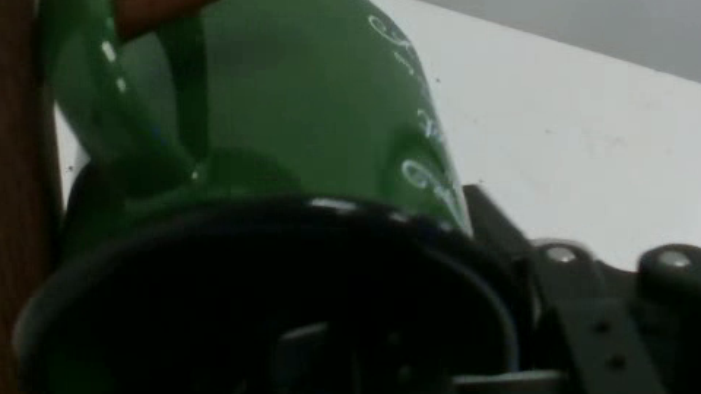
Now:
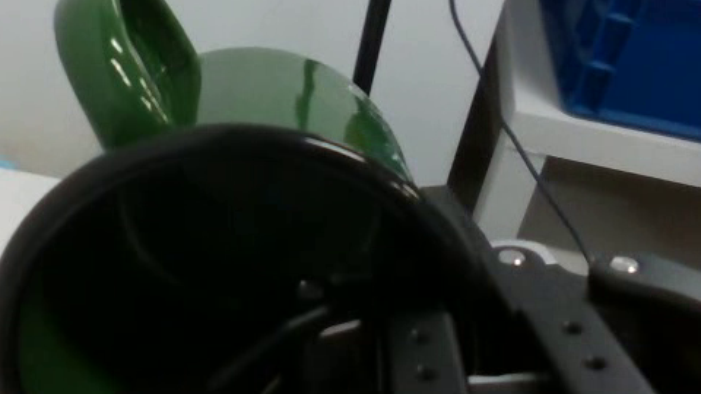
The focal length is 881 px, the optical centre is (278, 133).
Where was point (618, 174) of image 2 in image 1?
out of view
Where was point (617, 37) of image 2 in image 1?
out of view
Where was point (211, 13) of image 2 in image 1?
out of view
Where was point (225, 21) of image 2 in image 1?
out of view
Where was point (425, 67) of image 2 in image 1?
out of view
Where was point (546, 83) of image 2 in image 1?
out of view
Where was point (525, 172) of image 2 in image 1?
out of view
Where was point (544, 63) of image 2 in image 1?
out of view
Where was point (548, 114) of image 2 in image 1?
out of view
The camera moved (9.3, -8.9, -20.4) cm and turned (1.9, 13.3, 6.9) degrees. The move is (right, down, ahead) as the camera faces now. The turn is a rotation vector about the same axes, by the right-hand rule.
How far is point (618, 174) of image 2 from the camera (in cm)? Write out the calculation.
In image 1: out of view, so can't triangulate
Depth ≈ 132.9 cm
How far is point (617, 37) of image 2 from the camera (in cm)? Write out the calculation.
In image 1: out of view, so can't triangulate
Depth ≈ 92.4 cm
